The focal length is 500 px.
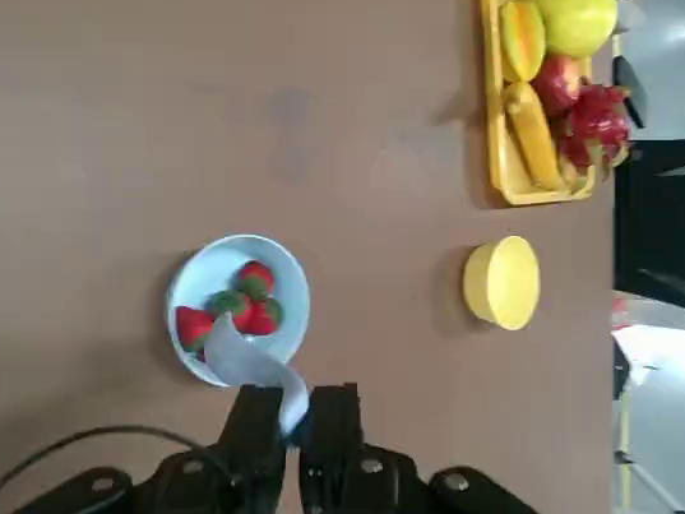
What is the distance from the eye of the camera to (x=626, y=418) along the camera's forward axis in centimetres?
306.1

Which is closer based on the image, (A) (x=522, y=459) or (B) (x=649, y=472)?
(A) (x=522, y=459)

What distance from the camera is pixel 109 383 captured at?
0.364m

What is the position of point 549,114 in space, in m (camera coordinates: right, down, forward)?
(0.285, -0.198, 0.685)

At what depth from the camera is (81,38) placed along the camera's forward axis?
348 millimetres

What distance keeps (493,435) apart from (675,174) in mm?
1046

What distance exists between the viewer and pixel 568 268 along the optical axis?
2.666 feet

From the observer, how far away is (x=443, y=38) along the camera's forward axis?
0.604m

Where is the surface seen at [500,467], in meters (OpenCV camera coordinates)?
(0.223, 0.297, 0.699)

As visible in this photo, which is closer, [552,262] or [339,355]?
[339,355]

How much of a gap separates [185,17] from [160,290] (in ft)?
0.733

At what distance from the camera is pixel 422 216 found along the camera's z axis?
0.586 meters

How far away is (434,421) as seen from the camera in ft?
1.986

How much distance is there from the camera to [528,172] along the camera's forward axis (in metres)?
0.722

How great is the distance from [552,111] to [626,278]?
0.851 metres

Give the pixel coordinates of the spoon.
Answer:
[253,365]

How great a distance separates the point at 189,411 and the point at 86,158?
0.704ft

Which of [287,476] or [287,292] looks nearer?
[287,292]
